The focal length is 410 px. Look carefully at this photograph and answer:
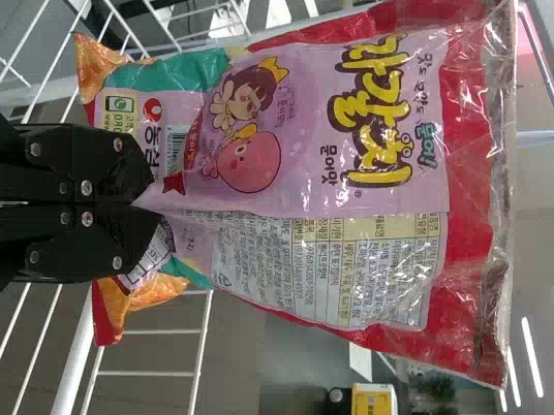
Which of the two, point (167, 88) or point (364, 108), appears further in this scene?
point (167, 88)

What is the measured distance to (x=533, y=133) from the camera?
1077mm

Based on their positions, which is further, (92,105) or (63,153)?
(92,105)

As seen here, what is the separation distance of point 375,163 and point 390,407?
174.49 inches

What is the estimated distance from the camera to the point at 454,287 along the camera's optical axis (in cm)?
15.2

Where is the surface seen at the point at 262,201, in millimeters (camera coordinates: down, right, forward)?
(-2, -5, 145)

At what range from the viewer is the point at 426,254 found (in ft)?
0.482

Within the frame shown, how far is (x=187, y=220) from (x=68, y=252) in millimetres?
44

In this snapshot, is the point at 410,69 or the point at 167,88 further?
the point at 167,88

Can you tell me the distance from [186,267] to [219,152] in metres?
0.059

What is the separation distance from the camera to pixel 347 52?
0.501ft

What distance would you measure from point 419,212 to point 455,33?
67 mm

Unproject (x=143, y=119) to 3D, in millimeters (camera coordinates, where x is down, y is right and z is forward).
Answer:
(-42, -63, 195)

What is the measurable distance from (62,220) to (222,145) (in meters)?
0.063

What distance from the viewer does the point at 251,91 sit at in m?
0.163

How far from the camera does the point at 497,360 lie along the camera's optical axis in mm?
155

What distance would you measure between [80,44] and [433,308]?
0.647 ft

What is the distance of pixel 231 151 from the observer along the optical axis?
0.154 meters

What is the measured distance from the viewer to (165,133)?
0.194 m

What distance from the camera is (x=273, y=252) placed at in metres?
0.152

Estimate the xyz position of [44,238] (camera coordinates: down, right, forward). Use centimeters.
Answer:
(0.9, -6.9, 12.4)
